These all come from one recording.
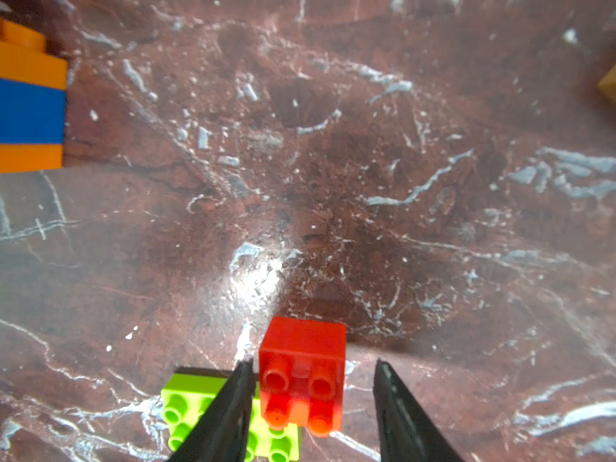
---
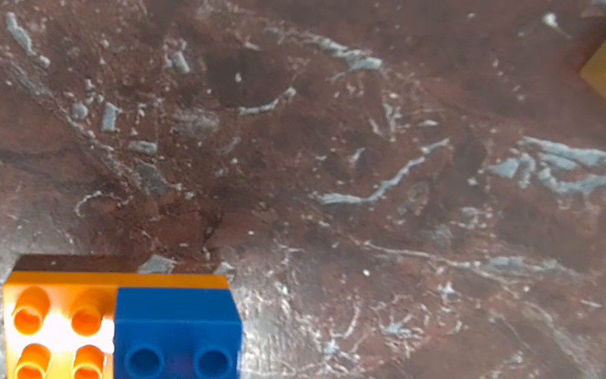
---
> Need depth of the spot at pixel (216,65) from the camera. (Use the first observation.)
8.8 cm
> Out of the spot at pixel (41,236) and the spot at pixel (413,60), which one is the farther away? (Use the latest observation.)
the spot at pixel (413,60)
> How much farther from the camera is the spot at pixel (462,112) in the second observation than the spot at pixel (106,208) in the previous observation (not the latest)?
5.0 cm
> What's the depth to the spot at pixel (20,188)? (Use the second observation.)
12.8 cm
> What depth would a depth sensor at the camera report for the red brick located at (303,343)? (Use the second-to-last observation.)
9.5 cm
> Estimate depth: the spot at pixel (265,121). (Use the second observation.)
14.5 cm
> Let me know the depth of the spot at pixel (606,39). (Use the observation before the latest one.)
7.1 cm
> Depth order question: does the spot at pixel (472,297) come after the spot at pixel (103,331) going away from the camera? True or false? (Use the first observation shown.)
false
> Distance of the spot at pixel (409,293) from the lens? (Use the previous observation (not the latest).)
10.1 cm
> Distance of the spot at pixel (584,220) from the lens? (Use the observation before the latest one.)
8.5 cm
